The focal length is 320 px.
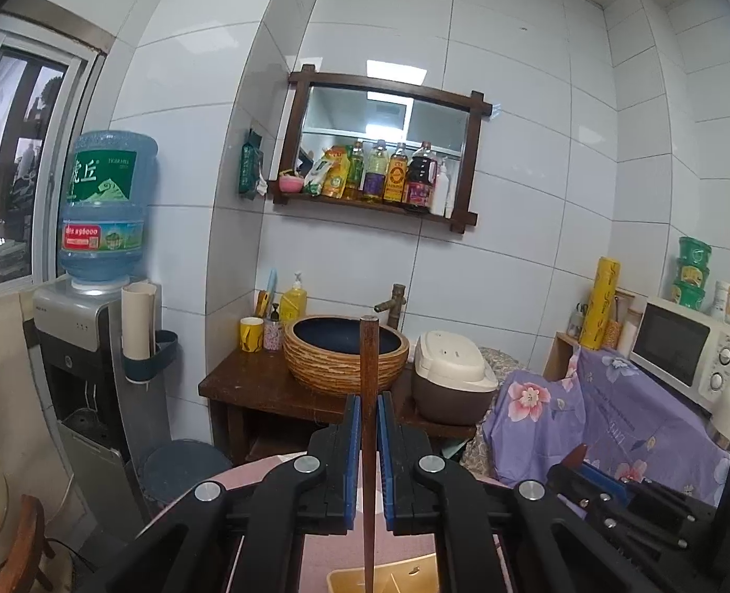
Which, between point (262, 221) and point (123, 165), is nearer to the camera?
point (123, 165)

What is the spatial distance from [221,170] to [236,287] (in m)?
0.415

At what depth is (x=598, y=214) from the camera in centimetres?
112.3

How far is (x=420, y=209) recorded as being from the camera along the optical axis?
1042mm

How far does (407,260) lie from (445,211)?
23.6 cm

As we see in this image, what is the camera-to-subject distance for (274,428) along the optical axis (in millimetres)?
1010

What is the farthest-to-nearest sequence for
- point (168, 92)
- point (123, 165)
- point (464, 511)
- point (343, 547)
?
1. point (168, 92)
2. point (123, 165)
3. point (343, 547)
4. point (464, 511)

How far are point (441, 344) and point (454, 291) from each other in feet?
1.278

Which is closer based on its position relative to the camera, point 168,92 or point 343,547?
point 343,547

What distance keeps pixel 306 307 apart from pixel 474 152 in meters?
0.874

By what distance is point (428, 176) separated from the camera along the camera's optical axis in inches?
40.29

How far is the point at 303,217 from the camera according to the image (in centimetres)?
116.3

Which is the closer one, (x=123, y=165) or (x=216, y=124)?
(x=123, y=165)

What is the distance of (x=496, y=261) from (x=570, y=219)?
406 mm

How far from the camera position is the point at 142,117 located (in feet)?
2.296

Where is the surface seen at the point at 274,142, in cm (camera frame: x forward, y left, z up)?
(108.7, 34.3, 59.0)

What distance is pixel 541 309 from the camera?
1215mm

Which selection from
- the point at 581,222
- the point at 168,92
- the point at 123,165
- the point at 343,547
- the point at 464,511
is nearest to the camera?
the point at 464,511

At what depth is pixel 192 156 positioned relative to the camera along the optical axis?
731 mm

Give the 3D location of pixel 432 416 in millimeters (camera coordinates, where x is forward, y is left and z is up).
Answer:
(799, -181, -318)

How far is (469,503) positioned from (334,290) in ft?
3.803

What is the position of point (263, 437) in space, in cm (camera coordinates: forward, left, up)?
(95.7, 34.0, -46.4)

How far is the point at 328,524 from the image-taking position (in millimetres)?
62
